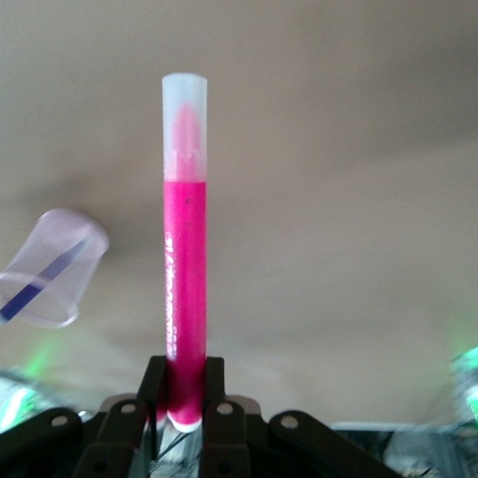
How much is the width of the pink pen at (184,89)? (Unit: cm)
Something like 1.5cm.

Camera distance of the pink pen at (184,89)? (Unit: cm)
12.8cm from the camera.

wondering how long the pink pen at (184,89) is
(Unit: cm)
It comes to about 12.9cm.

